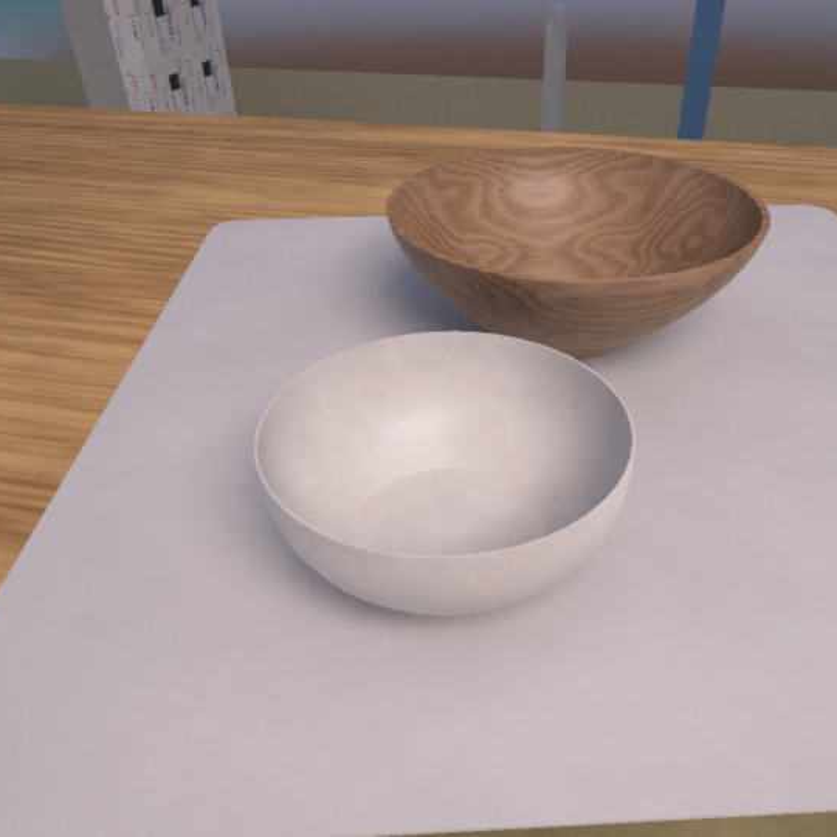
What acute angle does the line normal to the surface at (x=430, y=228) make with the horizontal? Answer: about 36°
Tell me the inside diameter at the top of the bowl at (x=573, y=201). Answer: about 0.173 m
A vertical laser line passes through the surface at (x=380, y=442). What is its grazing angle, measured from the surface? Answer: about 44°
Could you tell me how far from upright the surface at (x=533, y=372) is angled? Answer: about 7°
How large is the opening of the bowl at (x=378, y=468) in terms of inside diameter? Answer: about 0.119 m
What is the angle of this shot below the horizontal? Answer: about 35°
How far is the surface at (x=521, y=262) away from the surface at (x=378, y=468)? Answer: about 0.186 m
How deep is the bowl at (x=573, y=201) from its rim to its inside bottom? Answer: about 0.065 m
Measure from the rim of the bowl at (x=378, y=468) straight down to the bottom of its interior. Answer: about 0.047 m
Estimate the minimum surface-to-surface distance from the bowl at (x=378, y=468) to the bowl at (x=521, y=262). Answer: about 0.022 m
